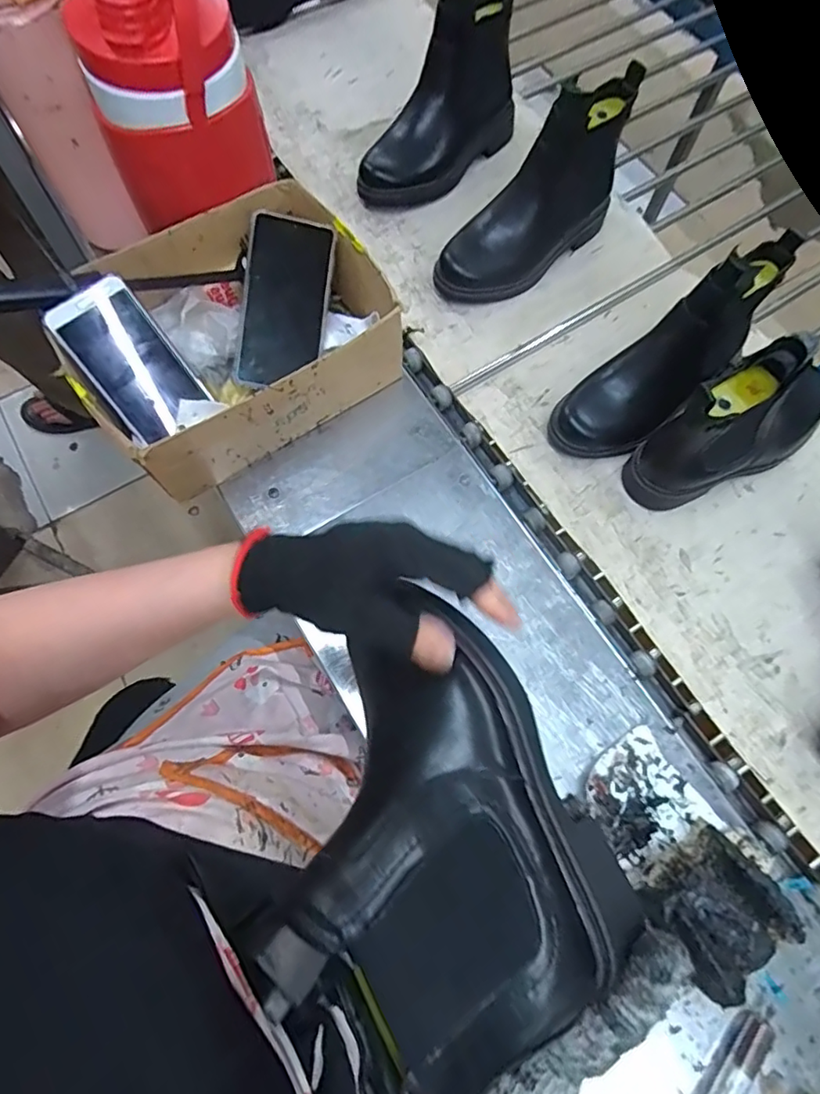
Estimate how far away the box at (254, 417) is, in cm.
56.1
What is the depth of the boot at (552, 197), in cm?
63.0
